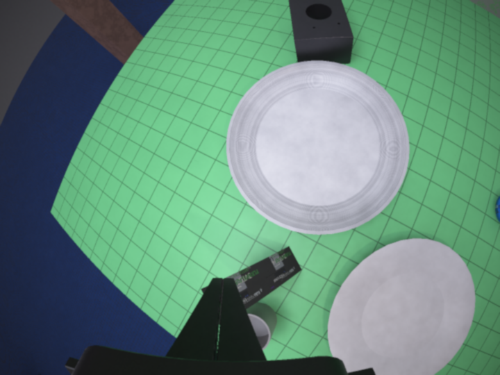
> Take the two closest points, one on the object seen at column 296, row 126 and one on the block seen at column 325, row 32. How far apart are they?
approx. 10 mm
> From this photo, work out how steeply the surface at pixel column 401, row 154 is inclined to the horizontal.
approx. 39°
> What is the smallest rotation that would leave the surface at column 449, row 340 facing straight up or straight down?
approx. 21°
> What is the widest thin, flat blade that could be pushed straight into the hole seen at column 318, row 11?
approx. 45 mm
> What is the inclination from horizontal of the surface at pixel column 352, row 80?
approx. 32°
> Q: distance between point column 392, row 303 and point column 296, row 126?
approx. 309 mm
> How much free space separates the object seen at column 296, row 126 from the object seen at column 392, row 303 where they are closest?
approx. 43 mm
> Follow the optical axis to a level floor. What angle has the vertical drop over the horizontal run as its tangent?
approx. 72°
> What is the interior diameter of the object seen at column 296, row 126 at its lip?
approx. 269 mm
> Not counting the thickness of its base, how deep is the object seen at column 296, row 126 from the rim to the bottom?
approx. 23 mm
